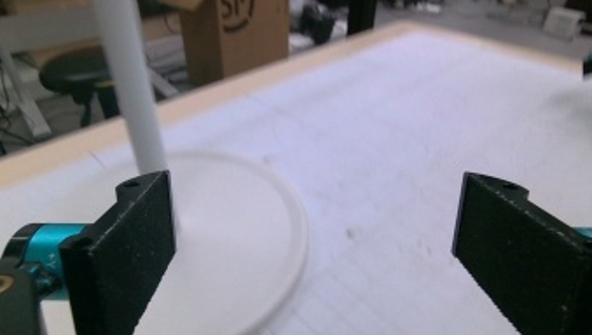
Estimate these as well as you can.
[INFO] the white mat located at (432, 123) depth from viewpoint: 438 millimetres
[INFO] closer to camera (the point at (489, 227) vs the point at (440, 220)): the point at (489, 227)
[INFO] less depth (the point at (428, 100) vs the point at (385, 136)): the point at (385, 136)
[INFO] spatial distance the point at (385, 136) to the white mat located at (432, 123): 69 millimetres
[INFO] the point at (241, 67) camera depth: 1921 millimetres
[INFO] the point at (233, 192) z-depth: 309 millimetres
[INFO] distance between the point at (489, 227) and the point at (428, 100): 424 millimetres
